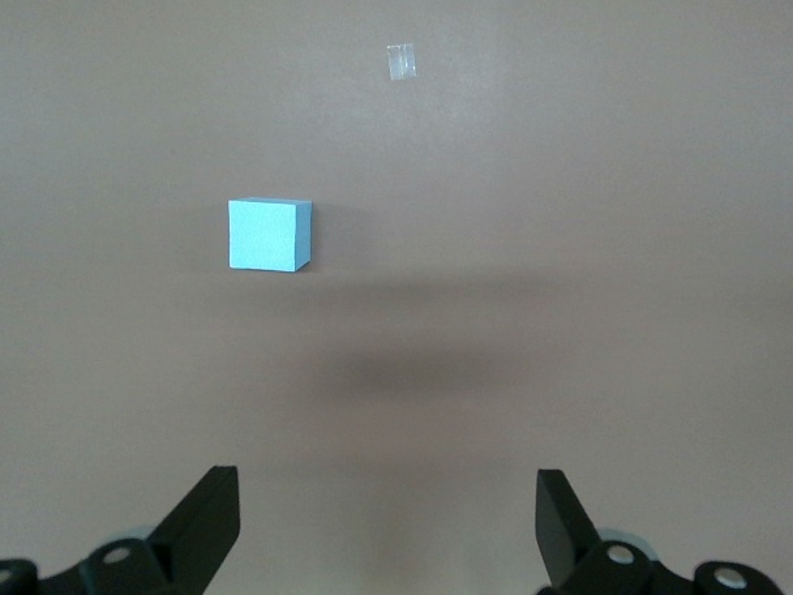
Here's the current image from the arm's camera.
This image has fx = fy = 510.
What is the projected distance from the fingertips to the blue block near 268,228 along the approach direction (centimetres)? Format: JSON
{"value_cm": 29.1}
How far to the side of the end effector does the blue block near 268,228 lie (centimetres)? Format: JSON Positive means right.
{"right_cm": -12.6}
